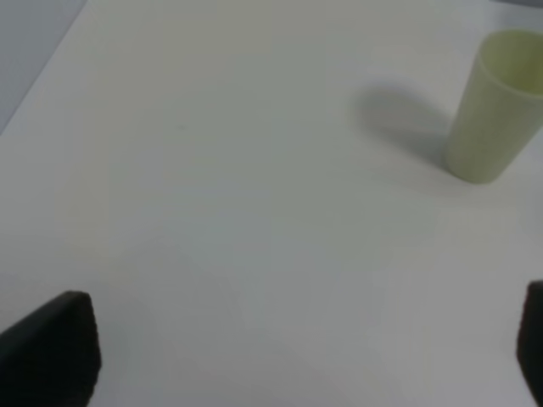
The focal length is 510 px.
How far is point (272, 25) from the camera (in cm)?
61.1
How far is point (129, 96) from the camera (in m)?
0.52
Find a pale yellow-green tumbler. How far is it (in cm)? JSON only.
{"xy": [496, 105], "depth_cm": 37.6}
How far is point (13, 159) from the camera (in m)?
0.46
